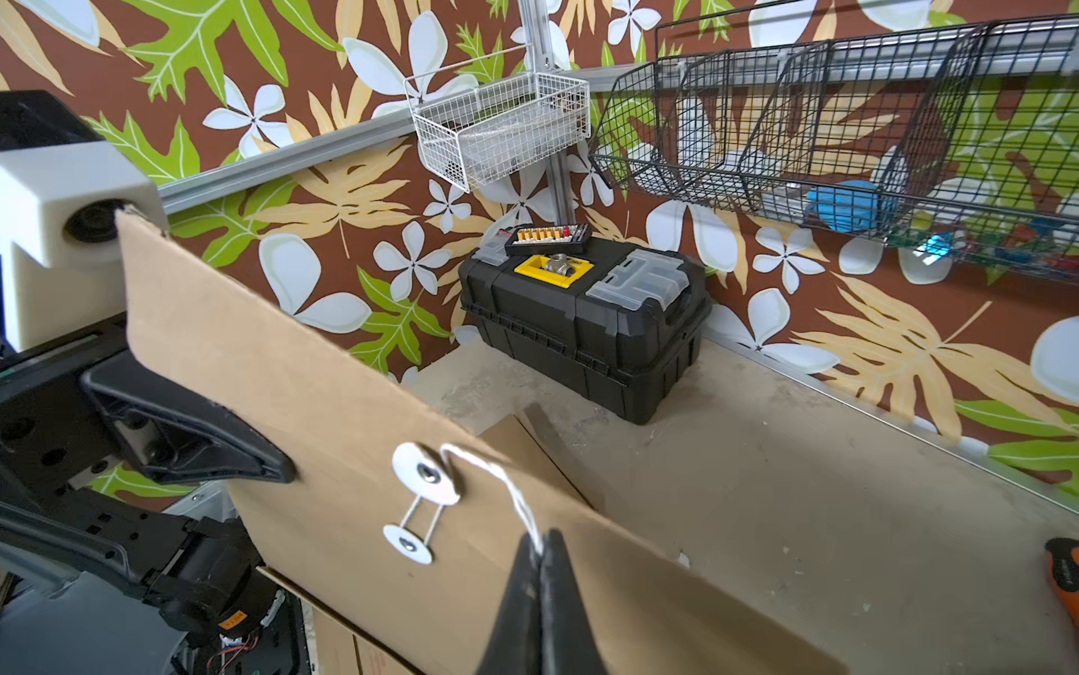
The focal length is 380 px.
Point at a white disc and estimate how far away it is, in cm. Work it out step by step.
Location: (402, 540)
Opposite edges: (384, 527), (431, 559)
Span in pixels = √((431 - 384)² + (559 - 527)²) = 57 px
True span ≈ 2.2 cm
Depth = focal length × true span / span in pixels = 380 × 2.2 / 57 = 14.7 cm
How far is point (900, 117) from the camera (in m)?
0.384
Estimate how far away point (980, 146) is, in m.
0.351
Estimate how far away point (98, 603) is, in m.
0.522
